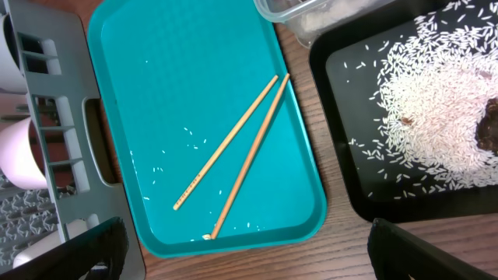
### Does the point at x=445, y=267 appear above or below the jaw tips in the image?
Below.

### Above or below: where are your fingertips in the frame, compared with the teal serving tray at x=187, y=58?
Below.

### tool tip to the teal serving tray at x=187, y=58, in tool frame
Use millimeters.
Left by 84mm; up by 27mm; forward by 294mm.

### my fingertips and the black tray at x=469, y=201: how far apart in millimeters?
239mm.

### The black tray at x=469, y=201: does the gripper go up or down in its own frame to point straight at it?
Down.

